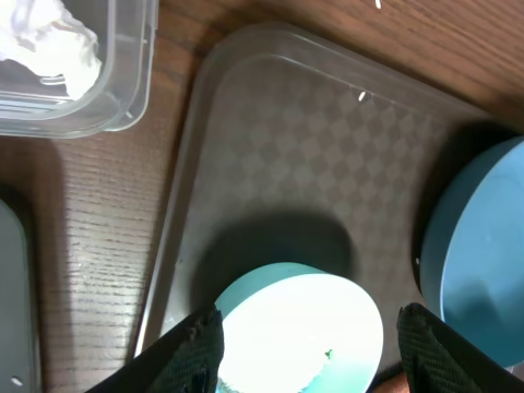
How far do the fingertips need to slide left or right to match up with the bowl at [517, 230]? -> Right: 0.199 meters.
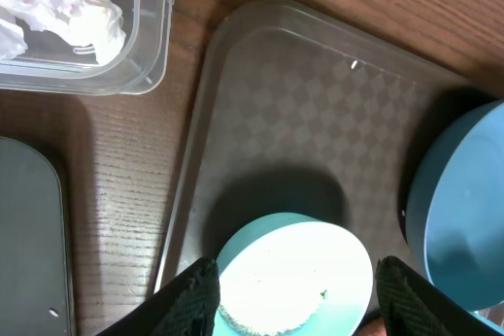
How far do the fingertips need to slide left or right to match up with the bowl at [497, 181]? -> Right: 0.213 meters.
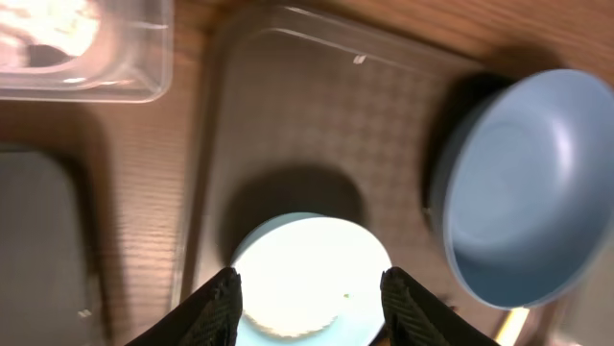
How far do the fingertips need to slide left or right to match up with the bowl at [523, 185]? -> Right: 0.216 meters.
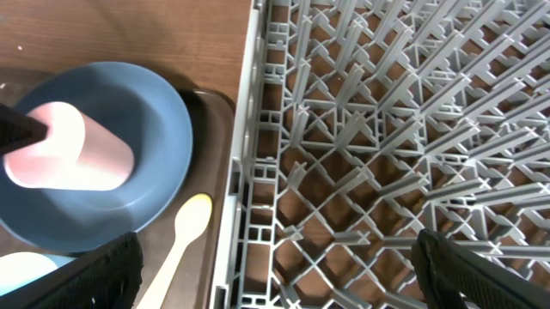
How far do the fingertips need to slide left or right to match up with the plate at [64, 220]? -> Left: 0.221 meters.
